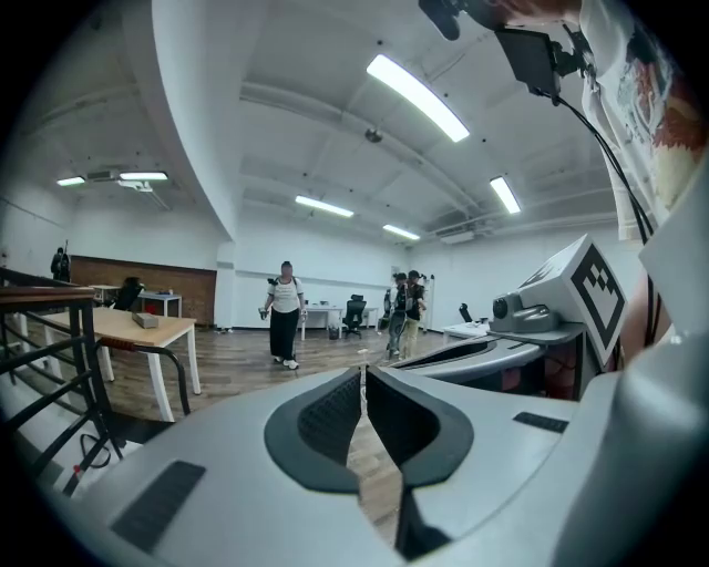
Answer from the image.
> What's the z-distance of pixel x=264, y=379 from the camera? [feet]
5.7 feet
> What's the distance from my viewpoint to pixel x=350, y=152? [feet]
8.2 feet
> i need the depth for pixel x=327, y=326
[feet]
16.5 feet
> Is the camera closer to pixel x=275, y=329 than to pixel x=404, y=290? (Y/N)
Y
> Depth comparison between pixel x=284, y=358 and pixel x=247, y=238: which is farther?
pixel x=247, y=238
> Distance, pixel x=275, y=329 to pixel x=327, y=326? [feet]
9.3 feet
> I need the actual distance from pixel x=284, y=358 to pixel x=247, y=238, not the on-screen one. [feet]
10.6 feet
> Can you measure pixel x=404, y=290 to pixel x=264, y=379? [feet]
8.0 feet
